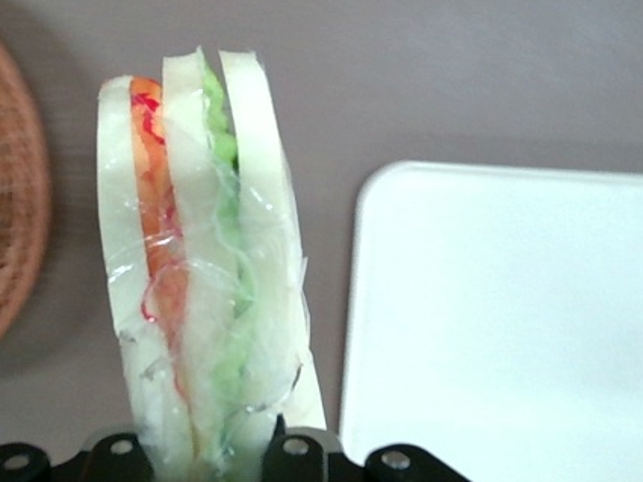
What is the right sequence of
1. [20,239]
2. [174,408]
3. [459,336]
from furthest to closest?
[459,336] > [20,239] > [174,408]

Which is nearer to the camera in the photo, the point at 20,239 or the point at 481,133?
the point at 20,239

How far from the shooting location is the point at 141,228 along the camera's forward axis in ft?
0.438

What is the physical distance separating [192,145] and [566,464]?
407 mm

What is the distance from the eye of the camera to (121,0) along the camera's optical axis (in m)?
0.371

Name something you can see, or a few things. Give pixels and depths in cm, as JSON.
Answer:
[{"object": "sandwich", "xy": [201, 250], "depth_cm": 13.0}, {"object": "cream tray", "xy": [552, 348], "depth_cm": 42.3}]

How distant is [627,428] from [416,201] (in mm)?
220

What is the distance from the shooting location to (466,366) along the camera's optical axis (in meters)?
0.425

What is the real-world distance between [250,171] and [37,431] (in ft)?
1.294

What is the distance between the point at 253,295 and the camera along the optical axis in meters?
0.127

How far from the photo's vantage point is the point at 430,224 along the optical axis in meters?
0.403

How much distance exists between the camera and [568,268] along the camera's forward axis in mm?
412

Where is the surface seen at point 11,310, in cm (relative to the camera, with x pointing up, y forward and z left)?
(-4.4, 35.6, 19.6)

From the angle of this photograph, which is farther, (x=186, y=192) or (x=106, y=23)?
(x=106, y=23)

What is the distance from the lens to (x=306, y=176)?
399mm

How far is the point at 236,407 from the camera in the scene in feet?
0.388

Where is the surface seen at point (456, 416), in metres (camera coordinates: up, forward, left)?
(-0.124, 0.433, -0.095)

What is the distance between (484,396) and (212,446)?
0.350m
